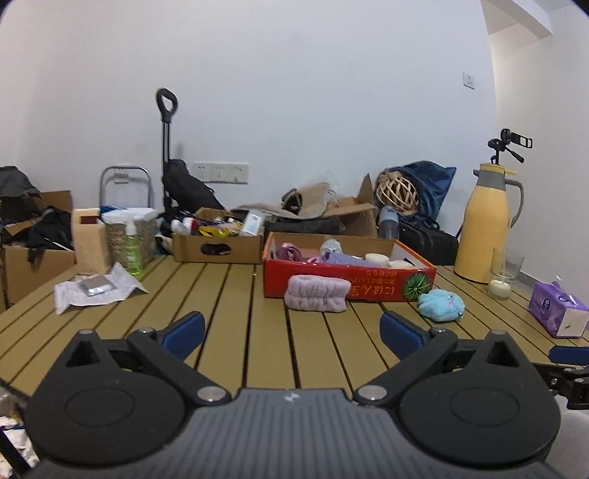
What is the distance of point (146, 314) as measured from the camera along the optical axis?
38.4 centimetres

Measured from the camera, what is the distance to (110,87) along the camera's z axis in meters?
0.961

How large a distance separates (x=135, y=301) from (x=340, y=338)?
13.56 inches

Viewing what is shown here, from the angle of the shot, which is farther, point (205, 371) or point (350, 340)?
point (350, 340)

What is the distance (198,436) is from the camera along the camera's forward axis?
0.043 m

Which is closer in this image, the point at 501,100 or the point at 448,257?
the point at 448,257

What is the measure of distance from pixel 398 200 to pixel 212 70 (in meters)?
1.007

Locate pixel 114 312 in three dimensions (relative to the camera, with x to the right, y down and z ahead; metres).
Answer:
(-0.292, 0.108, 0.369)

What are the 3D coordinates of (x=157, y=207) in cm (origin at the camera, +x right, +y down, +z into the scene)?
(-62.8, -17.9, 114.8)

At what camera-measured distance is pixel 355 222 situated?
34.14 inches

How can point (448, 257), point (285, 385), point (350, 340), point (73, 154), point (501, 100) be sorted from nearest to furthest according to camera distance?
point (285, 385) < point (350, 340) < point (448, 257) < point (73, 154) < point (501, 100)

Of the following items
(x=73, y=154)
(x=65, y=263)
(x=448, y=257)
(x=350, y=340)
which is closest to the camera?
(x=350, y=340)

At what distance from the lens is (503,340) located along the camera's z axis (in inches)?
2.85

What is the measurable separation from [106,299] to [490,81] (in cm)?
199.4

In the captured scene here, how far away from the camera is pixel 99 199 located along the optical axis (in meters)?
1.099

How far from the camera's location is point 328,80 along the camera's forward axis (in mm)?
1080

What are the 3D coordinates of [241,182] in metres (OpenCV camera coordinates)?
(-0.231, -0.281, 1.178)

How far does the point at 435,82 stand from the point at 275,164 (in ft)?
3.147

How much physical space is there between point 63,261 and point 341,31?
4.760 ft

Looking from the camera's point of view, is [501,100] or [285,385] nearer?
[285,385]

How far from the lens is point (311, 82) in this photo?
107.7 cm

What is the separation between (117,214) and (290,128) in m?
0.835

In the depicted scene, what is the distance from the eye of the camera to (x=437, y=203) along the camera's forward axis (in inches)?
41.35
